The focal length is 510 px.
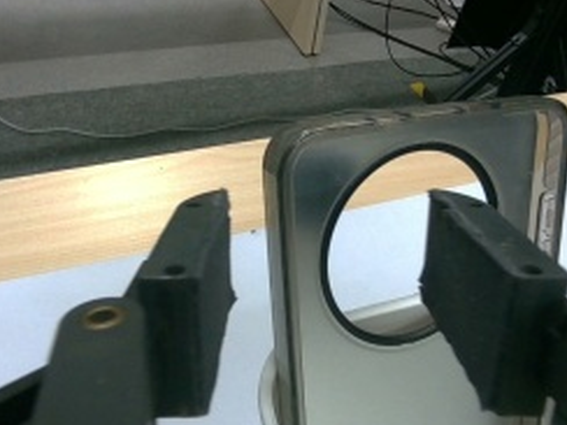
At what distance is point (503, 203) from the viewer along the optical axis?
11.6 centimetres

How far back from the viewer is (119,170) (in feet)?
1.120

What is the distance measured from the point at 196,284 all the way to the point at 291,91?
1.564 metres

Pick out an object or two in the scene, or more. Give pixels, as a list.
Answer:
- grey metal plate (412, 265)

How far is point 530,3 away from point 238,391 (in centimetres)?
143.5

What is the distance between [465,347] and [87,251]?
0.821 ft

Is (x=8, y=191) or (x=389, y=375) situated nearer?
(x=389, y=375)

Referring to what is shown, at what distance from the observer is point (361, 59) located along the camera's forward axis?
176.1cm

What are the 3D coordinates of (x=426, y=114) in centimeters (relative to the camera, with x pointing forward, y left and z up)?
(11.5, -3.3, 2.3)

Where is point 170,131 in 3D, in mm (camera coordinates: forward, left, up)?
(1415, 317, 229)

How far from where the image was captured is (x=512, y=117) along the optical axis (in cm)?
12.1

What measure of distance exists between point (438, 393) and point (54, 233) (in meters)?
0.244

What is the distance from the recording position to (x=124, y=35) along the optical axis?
1.749 m

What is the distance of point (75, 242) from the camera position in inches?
11.62

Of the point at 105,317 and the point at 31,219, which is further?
the point at 31,219

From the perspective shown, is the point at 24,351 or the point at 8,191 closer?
the point at 24,351

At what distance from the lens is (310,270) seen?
106mm

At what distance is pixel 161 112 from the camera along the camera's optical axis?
1.464 m
